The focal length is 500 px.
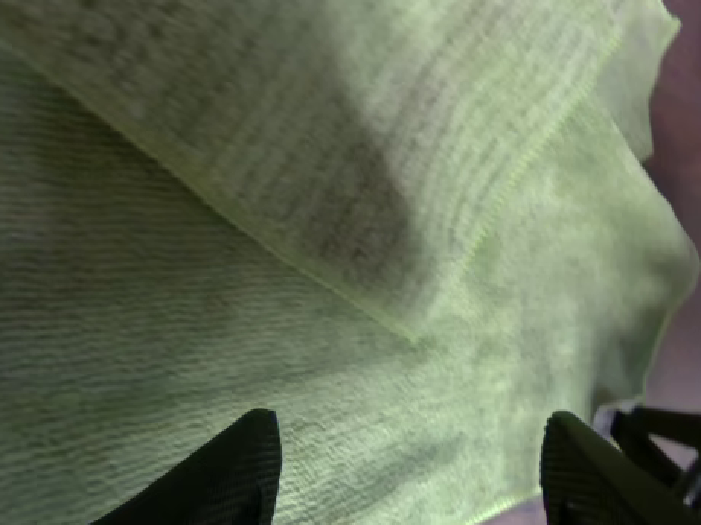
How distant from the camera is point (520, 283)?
19.2cm

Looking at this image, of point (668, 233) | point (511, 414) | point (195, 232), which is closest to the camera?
point (195, 232)

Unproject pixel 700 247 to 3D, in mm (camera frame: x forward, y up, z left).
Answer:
(336, 11, -257)

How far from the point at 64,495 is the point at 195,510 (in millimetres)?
60

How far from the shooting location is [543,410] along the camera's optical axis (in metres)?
0.207

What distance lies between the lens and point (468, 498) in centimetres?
18.1

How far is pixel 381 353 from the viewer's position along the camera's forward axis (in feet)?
0.495

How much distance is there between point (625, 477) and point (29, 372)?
10.8 centimetres

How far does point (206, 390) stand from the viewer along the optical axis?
11.9cm

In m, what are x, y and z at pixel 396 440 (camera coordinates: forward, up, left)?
(0.155, -0.056, -0.015)

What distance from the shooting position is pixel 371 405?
0.488ft

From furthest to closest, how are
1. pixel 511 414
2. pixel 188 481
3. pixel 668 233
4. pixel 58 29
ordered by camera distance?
1. pixel 668 233
2. pixel 511 414
3. pixel 58 29
4. pixel 188 481

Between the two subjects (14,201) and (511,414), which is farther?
(511,414)

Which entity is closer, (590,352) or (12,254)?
(12,254)

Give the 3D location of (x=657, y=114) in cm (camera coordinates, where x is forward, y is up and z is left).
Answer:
(28.0, 9.0, -18.7)

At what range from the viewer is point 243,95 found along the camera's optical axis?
0.387ft

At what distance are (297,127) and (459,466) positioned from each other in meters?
0.129

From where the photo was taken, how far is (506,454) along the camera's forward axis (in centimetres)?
19.3

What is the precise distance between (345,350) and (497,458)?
92 millimetres

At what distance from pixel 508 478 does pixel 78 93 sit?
7.57 inches

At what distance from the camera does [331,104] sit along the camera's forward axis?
0.430 feet

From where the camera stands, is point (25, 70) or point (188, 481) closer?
point (188, 481)

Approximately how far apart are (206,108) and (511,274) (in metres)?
0.127
